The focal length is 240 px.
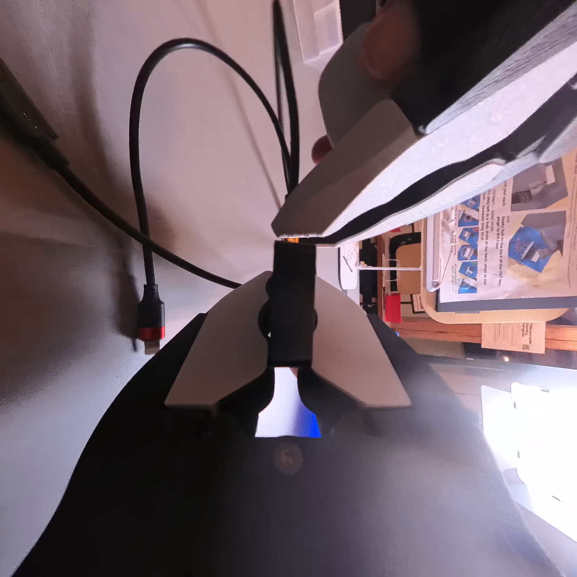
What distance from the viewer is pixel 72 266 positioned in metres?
0.09

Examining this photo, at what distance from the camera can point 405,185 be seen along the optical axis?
0.08 meters

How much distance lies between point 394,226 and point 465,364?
652 millimetres

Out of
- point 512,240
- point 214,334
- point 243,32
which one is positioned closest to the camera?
point 214,334

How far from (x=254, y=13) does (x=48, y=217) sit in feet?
0.79

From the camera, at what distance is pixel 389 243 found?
1.99m

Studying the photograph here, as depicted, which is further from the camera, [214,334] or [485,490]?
[214,334]

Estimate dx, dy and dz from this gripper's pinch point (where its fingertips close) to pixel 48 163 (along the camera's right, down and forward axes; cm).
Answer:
(-8.3, -3.5, -6.0)

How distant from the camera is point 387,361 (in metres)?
0.07

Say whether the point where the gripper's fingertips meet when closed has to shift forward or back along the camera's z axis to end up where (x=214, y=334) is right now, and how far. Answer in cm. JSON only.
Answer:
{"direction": "back", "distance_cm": 5.9}

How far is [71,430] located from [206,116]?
0.18 metres

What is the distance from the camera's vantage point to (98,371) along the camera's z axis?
9.9 centimetres

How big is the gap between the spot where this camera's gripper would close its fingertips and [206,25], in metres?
0.17

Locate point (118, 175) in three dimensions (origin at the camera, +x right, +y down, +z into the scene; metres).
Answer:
(-0.075, -0.050, 0.107)

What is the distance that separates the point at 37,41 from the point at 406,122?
0.13 m

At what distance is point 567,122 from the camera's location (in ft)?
0.26

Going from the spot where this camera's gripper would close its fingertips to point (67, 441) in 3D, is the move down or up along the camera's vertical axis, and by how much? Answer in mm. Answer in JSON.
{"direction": "down", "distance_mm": 65}

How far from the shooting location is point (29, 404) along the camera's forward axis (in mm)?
81

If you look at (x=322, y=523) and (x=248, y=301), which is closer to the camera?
(x=322, y=523)

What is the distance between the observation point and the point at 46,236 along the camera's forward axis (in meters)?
0.09

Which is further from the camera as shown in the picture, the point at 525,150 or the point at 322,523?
the point at 525,150

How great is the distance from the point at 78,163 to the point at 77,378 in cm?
8.3

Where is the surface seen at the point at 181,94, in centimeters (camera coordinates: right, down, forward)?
(-6.0, -11.0, 13.7)

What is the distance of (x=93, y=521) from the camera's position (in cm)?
4.1

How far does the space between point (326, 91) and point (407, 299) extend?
3019 mm

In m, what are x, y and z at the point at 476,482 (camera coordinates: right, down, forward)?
(0.038, 0.040, 0.049)

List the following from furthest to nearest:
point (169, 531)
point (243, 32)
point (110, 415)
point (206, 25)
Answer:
point (243, 32) → point (206, 25) → point (110, 415) → point (169, 531)
